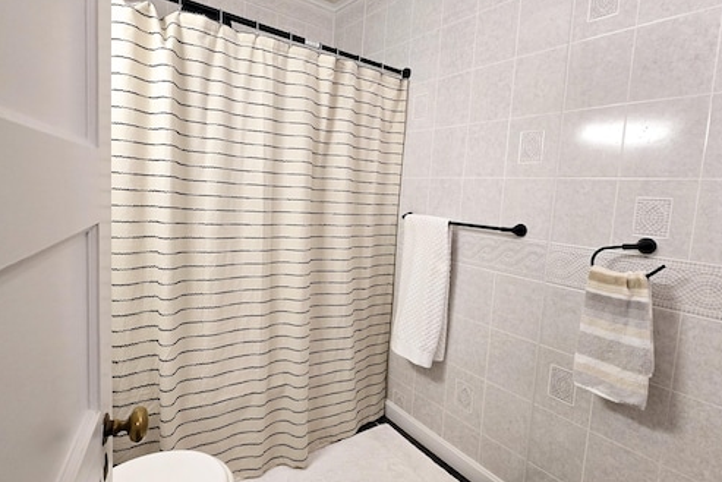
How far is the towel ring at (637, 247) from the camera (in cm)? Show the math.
Endpoints: (589, 263), (657, 249)
Physical size ≈ 20.7 cm
Size in pixels = √((657 − 589)² + (263 − 249)²) = 69 px
Focal length ≈ 380 px
Distance = focal length × physical size / size in pixels = 380 × 20.7 / 69 = 114.0 cm
